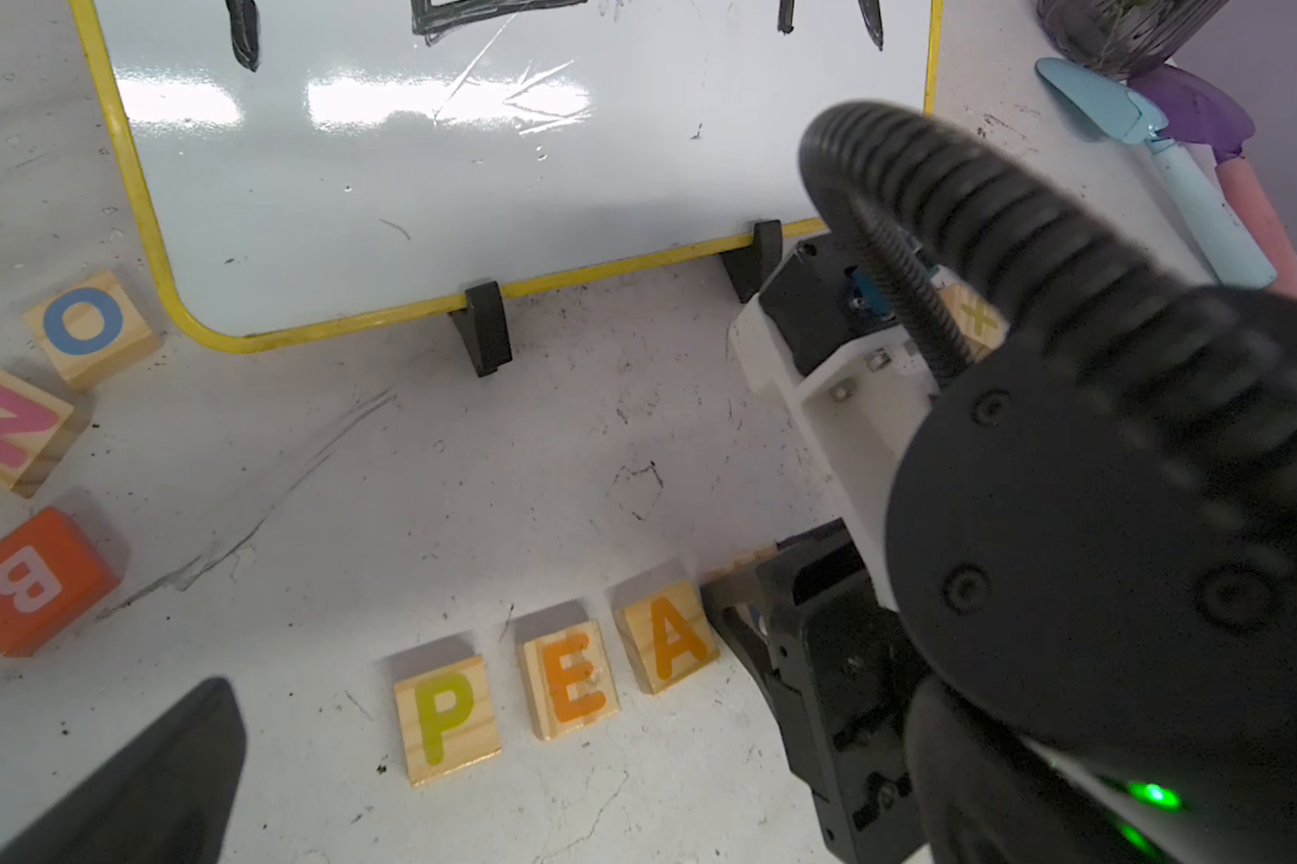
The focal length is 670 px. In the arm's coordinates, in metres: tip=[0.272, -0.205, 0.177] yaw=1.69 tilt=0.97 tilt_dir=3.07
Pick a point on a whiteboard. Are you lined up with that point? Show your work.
Whiteboard: pixel (472, 169)
Spot straight below the gripper: (463, 714)
Gap right in the image ≈ -0.018 m
Gap up in the image ≈ 0.173 m
Image right, in the arm's axes = (cos(yaw), sin(yaw)) = (cos(1.69), sin(1.69)) = (-0.119, 0.993)
Image up, in the arm's axes = (-sin(yaw), cos(yaw)) = (-0.993, -0.119)
Move = gap right * image right + gap up * image up = -0.018 * (-0.119, 0.993) + 0.173 * (-0.993, -0.119) = (-0.170, -0.038) m
Target = tip + move = (0.272, -0.205) + (-0.170, -0.038) = (0.102, -0.243) m
Distance to move = sqrt((-0.170)^2 + (-0.038)^2) = 0.174 m
Lined up (within 0.02 m)? 0.174 >= 0.02, so no
